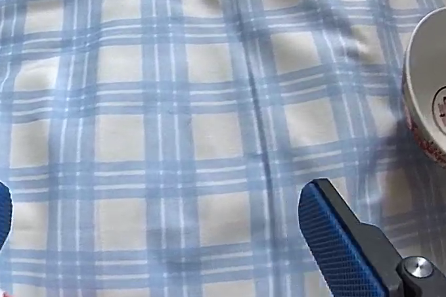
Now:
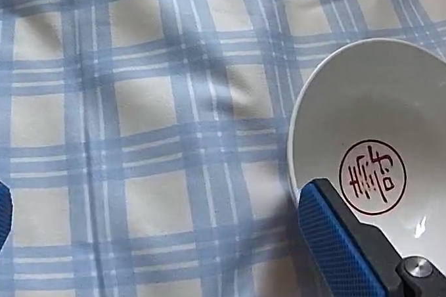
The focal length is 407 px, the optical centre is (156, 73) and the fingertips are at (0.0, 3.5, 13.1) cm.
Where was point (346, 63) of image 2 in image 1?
[436, 24]
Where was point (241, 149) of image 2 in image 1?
[365, 85]
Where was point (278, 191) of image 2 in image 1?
[391, 118]
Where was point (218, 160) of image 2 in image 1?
[350, 91]
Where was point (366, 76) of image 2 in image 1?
out of view
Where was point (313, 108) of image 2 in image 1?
[417, 52]
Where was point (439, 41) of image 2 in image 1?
out of view
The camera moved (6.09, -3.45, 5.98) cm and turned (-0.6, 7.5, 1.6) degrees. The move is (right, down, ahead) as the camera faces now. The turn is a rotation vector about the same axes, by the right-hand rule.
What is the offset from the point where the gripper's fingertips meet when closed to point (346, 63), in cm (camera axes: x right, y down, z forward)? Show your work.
Same point in image 1: (436, 24)
Lens distortion: too large to triangulate
Estimated depth ≈ 17.2 cm
Right of the camera ≈ 8.7 cm
Down from the camera ≈ -0.5 cm
From the fingertips = (right, down, depth) - fingertips = (8.7, -0.5, 17.2) - (0.0, 3.5, 13.1) = (8.7, -4.0, 4.1) cm
Between the fingers? no
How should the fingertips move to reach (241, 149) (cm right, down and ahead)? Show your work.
Same point in image 1: (365, 85)
Lens distortion: noticeable, but triangulation still works here
Corrected for the turn = (365, 85) rotated by (0.6, -7.5, -1.6) degrees = (302, 75)
Shift in y = 75 - 149 = -74 px
Pixels from centre = 75 - 73 = 2 px
Depth = (focal length · move down - pixels from centre · move ahead) / shift = (407 · (-3.45) - 2 · 5.98) / (-74) = (-1404.15 - 11.96) / (-74) = -1416.11 / (-74) = 19.1 cm
Right of the camera ≈ 4.1 cm
Down from the camera ≈ 3.7 cm
From the fingertips = (right, down, depth) - fingertips = (4.1, 3.7, 19.1) - (0.0, 3.5, 13.1) = (4.1, 0.2, 6.0) cm
Between the fingers? no
